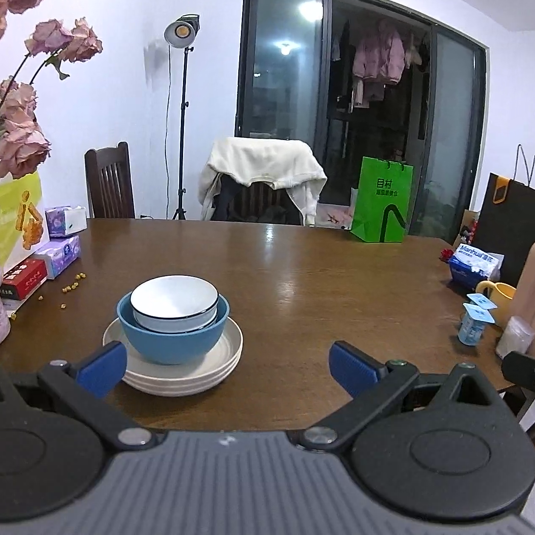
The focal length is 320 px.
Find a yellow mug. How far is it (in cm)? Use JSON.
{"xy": [501, 293], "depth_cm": 51.7}
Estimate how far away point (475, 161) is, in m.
2.19
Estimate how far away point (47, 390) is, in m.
0.08
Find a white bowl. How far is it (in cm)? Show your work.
Position in the image: (167, 297)
Endpoints: (130, 299), (217, 299)
Apparent span = 217 - 130 = 87 px
Physical span ≈ 11.3 cm
Distance = focal length * physical span / apparent span = 320 * 11.3 / 87 = 41.6 cm
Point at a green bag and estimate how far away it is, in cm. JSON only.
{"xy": [380, 211], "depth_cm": 92.6}
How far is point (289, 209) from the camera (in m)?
1.74
